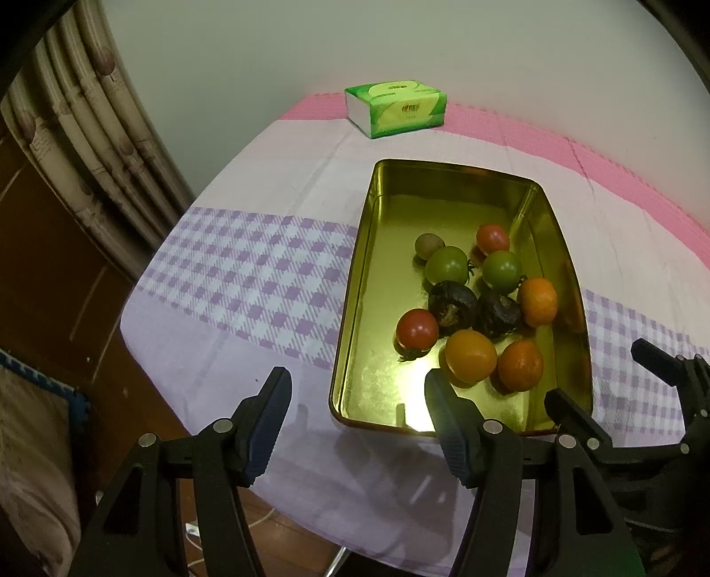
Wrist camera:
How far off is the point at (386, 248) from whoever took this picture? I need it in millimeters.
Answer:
245 mm
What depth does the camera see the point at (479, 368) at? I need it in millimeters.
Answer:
164 mm
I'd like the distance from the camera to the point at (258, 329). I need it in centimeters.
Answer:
22.0 cm
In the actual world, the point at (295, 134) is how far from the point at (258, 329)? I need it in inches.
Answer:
13.3 in
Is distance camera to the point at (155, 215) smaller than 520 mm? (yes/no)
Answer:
No
